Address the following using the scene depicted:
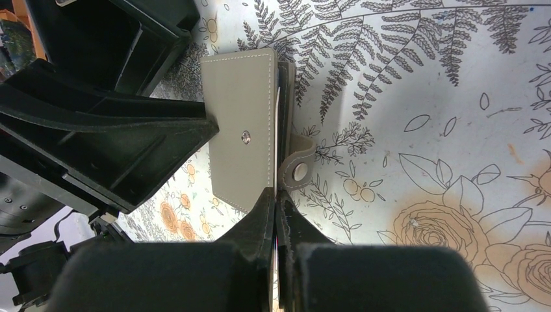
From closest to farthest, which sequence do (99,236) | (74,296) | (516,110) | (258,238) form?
(74,296) → (258,238) → (516,110) → (99,236)

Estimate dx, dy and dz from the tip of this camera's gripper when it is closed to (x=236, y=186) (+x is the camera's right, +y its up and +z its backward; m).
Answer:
(-0.028, -0.001, -0.047)

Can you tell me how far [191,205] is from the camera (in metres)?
0.29

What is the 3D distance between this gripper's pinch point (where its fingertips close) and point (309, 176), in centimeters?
2.5

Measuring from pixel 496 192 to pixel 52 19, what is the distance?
334mm

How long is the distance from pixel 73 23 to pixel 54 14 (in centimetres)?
1.3

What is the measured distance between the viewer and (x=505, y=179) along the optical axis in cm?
11.0

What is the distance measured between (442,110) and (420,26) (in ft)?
0.12

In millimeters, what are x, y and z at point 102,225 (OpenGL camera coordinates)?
(-328, -123, -519)

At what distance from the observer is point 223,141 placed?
0.651 feet

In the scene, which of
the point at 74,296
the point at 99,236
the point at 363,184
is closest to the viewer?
the point at 74,296

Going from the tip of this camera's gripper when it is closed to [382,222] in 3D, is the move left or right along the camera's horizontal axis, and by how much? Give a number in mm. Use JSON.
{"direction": "right", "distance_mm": 57}

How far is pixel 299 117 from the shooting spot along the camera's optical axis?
171mm

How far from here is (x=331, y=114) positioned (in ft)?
0.51

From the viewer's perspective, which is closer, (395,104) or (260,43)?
(395,104)

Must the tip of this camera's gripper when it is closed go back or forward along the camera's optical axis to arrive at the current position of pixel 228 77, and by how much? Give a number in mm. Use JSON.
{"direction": "forward", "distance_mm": 28}

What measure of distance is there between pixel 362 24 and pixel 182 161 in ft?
0.47

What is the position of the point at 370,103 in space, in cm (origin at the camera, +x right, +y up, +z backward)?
(4.6, 2.8, -13.9)

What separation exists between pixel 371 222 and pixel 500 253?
5.7cm

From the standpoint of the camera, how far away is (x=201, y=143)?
0.660 feet

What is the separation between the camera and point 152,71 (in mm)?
212

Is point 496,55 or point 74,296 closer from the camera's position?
point 74,296

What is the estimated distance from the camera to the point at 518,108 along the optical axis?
102mm

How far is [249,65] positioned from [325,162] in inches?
2.82

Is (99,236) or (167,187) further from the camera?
(99,236)

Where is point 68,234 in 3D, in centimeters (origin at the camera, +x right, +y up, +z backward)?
(-37.3, -13.4, -49.5)

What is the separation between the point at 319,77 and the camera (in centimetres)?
15.4
